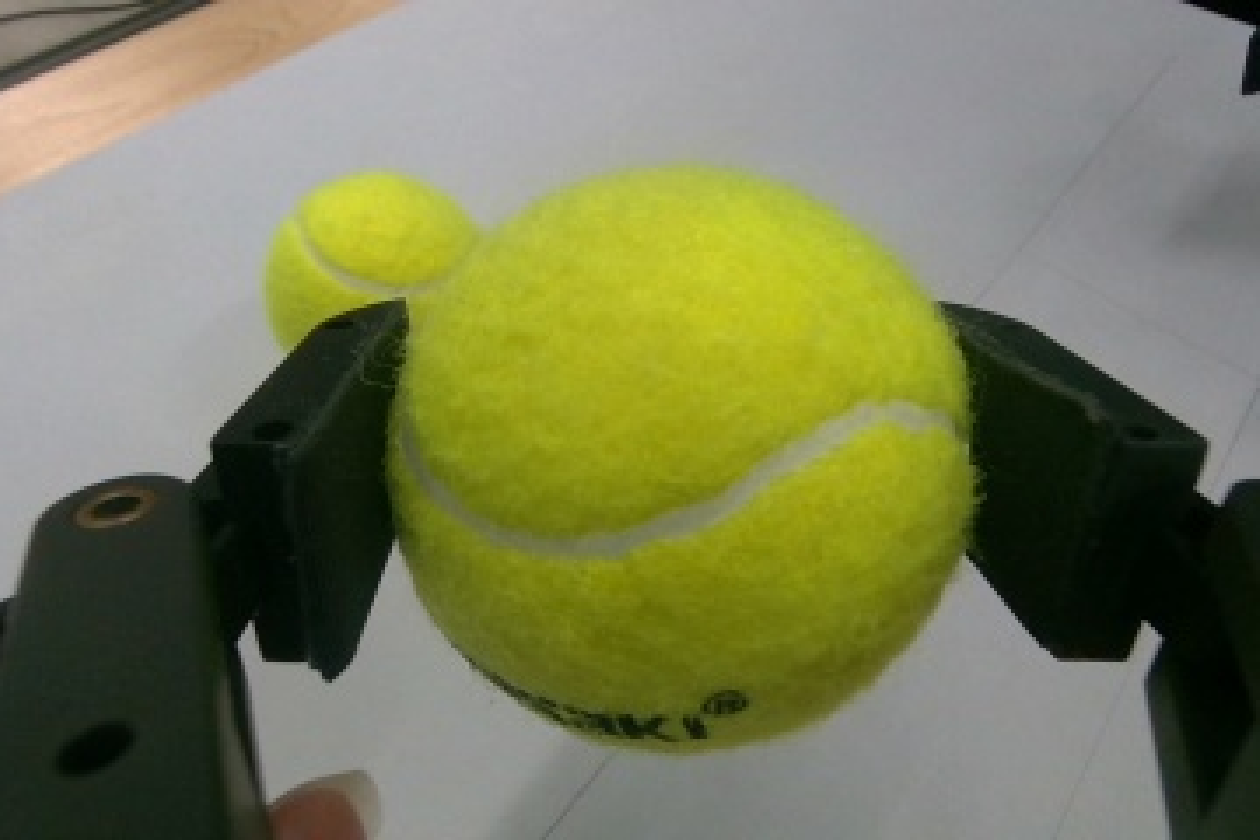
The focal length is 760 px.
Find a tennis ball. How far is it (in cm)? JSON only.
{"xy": [680, 463], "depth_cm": 5.6}
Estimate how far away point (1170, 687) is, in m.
0.071
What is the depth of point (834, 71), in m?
0.356
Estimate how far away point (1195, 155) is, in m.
0.338
